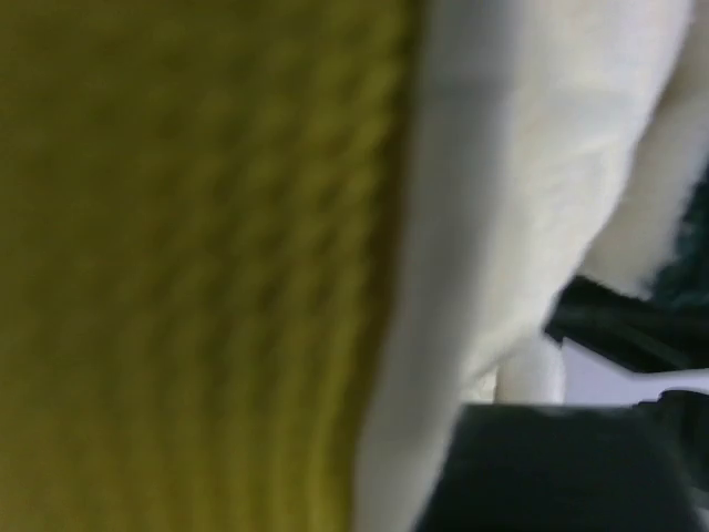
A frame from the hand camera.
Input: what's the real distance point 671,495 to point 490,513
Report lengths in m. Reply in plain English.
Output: Looks like 0.013 m.
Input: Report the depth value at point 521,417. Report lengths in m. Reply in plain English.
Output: It's about 0.034 m away.
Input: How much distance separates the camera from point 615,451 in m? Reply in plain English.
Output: Somewhere near 0.030 m.
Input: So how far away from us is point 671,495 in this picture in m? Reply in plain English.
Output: Depth: 0.030 m.
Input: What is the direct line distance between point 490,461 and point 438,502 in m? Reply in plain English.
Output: About 0.005 m, straight-line.
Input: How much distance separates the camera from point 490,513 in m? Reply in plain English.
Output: It's about 0.029 m away.
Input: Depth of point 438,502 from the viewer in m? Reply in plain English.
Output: 0.028 m, roughly.
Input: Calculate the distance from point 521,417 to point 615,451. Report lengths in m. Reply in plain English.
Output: 0.007 m or so.
